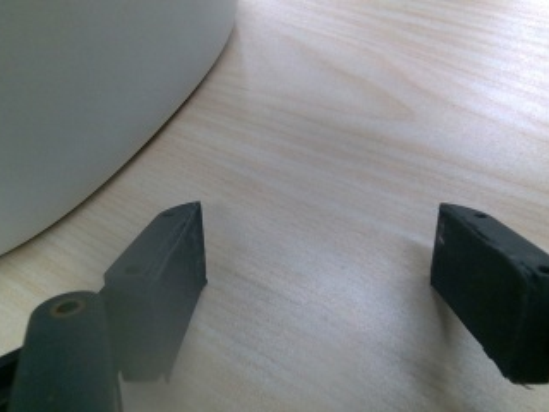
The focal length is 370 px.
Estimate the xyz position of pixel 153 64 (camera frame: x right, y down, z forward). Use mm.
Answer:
(-49, -57, 152)

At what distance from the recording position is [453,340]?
11.5cm

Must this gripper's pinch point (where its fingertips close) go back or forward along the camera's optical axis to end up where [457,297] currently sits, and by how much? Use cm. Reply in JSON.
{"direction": "back", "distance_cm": 2.4}

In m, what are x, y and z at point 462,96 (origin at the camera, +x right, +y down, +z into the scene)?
(0.083, -0.048, 0.161)

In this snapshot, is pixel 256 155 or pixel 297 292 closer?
pixel 297 292

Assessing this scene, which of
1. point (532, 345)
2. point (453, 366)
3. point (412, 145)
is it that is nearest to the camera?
point (532, 345)

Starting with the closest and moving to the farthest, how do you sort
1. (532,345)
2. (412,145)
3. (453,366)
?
(532,345) → (453,366) → (412,145)

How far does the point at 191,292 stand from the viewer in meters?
0.094

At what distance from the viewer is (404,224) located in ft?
0.442

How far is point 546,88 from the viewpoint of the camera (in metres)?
0.161

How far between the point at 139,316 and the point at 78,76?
0.097 m

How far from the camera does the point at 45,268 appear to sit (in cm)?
14.0

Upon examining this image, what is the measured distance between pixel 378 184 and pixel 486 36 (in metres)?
0.105

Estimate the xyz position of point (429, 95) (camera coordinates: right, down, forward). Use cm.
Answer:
(6.9, -4.9, 16.2)

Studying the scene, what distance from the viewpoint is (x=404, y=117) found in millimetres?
158

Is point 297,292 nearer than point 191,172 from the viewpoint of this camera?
Yes

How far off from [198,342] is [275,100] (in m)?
0.106

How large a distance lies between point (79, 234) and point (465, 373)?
0.143m

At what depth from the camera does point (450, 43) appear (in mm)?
178

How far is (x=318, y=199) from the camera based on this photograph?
0.467 feet

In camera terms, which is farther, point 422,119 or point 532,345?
point 422,119

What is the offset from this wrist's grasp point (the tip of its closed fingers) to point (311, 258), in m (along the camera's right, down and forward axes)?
(0.001, 0.012, 0.019)

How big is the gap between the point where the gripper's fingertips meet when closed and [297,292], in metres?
0.027

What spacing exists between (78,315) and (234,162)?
0.100 meters

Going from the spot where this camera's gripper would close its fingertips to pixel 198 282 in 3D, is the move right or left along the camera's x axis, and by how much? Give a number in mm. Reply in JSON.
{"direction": "left", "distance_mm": 34}

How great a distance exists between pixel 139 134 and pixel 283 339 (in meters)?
0.102

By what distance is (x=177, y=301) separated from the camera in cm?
8.3
